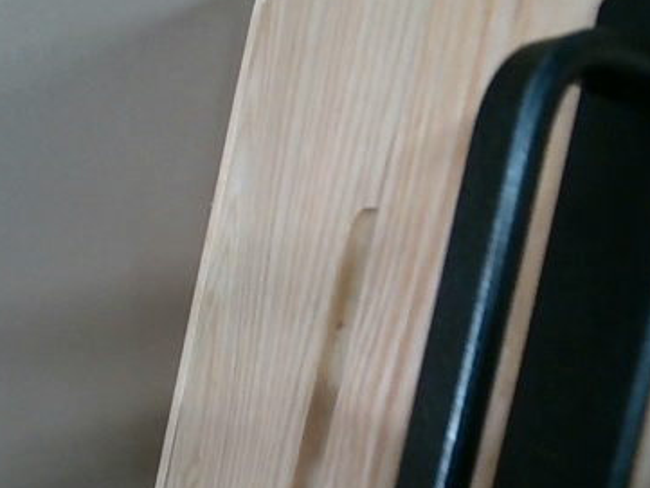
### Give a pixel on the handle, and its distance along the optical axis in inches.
(460, 386), 4.1 inches

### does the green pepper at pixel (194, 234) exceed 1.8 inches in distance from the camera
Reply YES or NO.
Not in the image.

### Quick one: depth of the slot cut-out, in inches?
Around 8.6 inches.

